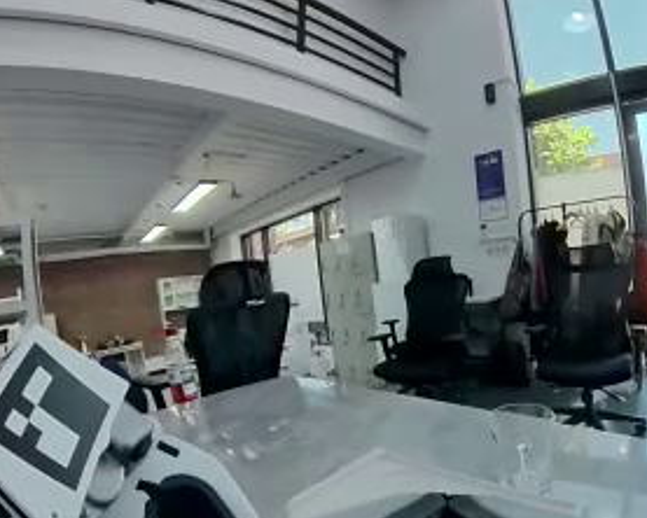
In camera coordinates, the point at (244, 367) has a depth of 150 centimetres.
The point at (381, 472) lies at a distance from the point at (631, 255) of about 254 centimetres.
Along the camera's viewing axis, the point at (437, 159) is 354 centimetres out.
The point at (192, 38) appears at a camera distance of 230 centimetres.
